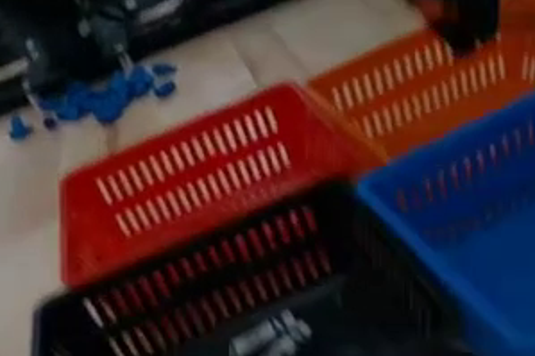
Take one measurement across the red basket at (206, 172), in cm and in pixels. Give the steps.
Physical size ≈ 15.6 cm
Opposite edges: (61, 232), (340, 120)
Apparent size = √((340 - 61)² + (232 - 120)²) = 301 px
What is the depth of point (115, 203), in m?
0.36
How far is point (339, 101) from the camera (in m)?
0.35
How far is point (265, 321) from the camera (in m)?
0.28
